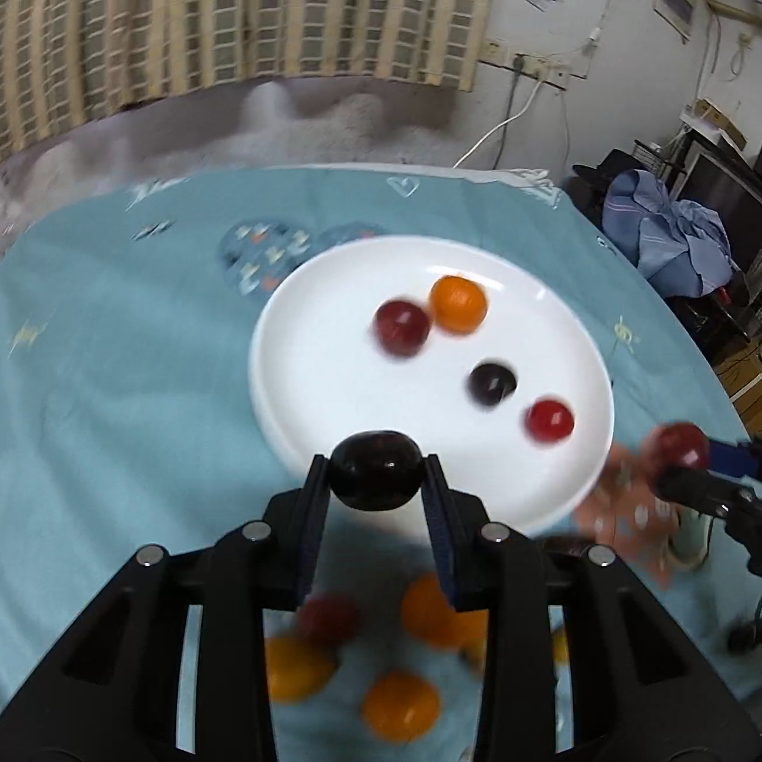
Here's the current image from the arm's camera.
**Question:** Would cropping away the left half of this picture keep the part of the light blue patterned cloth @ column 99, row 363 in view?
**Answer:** no

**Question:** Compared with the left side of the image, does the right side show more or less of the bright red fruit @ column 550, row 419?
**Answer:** more

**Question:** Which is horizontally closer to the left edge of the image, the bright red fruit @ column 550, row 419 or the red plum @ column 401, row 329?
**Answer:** the red plum

